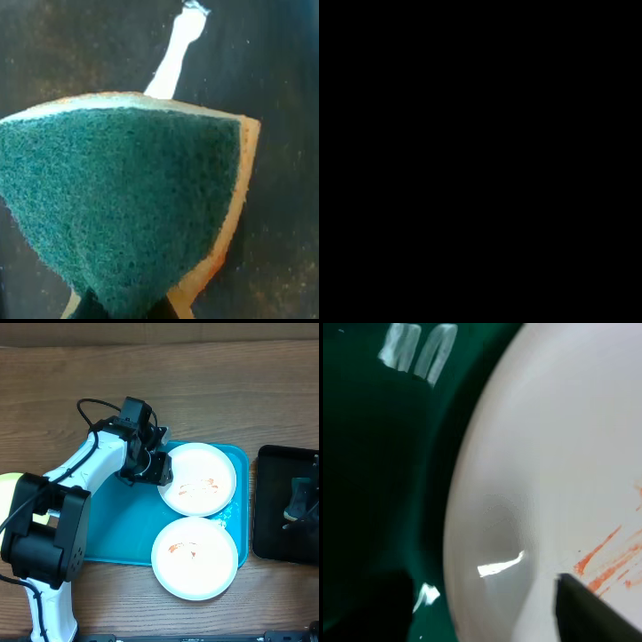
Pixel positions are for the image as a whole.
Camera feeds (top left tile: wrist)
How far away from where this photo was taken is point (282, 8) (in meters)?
0.182

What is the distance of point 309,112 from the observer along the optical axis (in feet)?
0.602

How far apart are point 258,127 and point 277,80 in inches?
0.86

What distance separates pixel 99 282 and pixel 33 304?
13.2 centimetres

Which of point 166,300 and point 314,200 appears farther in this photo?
point 314,200

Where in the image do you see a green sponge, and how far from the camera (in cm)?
(121, 212), 8.2 cm

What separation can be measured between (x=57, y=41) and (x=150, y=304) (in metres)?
0.144

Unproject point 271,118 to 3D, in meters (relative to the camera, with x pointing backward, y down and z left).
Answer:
(-0.184, -0.018, -0.048)

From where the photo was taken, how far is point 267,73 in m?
0.184

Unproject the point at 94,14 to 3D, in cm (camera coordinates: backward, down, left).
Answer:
(-18.7, -6.7, 3.0)

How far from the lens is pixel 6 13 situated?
0.189m

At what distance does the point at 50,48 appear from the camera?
0.619ft

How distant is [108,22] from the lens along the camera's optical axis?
0.612 ft

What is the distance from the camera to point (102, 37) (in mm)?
187

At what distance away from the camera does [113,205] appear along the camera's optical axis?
82mm

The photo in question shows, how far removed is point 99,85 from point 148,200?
0.116m

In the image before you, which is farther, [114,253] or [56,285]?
[56,285]
